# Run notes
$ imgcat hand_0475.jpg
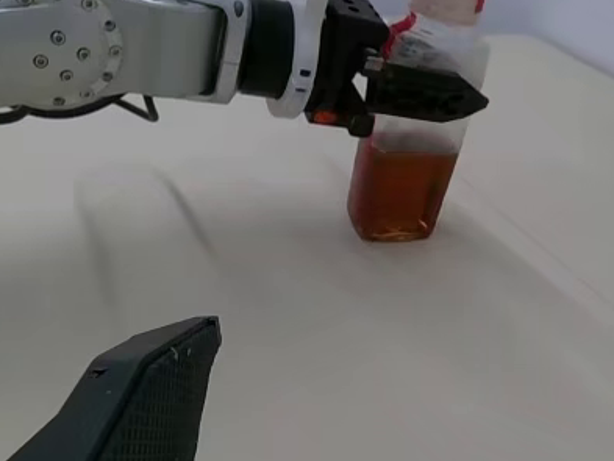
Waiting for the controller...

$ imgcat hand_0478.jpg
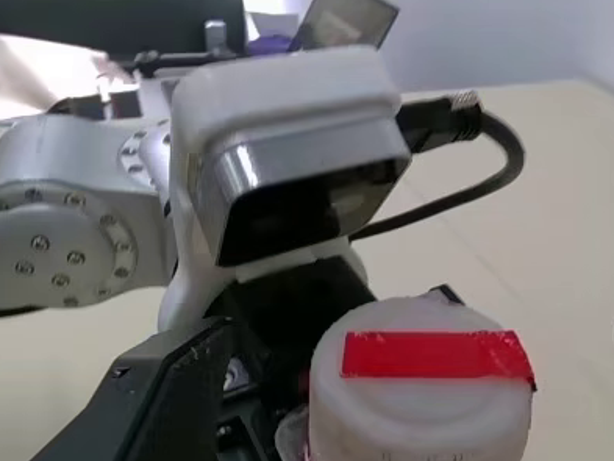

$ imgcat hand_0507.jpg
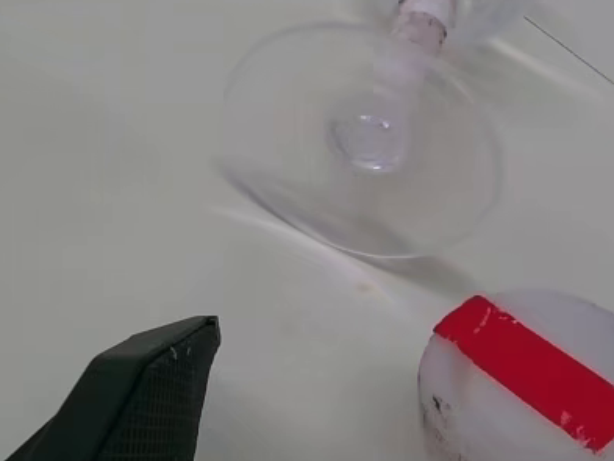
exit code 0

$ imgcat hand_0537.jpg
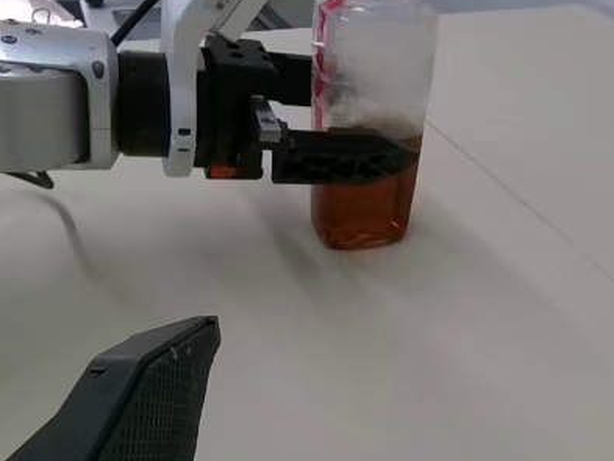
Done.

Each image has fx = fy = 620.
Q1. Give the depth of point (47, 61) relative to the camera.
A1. 28.5 cm.

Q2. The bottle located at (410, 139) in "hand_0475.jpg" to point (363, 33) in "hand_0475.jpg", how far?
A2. 7.2 cm.

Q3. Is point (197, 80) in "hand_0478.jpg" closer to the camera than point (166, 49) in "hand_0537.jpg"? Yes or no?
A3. Yes.

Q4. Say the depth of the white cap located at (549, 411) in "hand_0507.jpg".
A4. 7.4 cm.

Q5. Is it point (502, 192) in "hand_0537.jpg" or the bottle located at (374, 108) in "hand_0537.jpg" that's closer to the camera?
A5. The bottle located at (374, 108) in "hand_0537.jpg".

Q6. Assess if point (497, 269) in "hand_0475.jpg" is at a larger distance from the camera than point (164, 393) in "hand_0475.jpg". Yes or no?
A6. Yes.

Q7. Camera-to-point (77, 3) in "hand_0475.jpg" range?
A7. 27.7 cm.

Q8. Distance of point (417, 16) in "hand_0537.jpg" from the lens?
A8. 30.9 cm.

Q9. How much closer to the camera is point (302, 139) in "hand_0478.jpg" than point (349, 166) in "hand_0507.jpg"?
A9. 7.4 cm.

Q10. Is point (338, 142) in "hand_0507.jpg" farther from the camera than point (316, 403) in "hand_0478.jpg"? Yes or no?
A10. Yes.

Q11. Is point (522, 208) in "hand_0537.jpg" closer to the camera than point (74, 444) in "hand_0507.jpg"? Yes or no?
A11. No.

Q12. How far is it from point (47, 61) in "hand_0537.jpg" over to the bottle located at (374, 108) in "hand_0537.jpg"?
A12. 15.6 cm.

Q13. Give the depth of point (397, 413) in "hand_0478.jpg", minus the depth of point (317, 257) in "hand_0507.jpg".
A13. -9.0 cm.

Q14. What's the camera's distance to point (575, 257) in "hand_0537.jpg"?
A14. 37.6 cm.

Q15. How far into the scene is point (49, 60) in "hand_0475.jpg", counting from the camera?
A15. 28.4 cm.

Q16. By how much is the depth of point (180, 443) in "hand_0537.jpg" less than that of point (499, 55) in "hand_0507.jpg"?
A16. 17.3 cm.

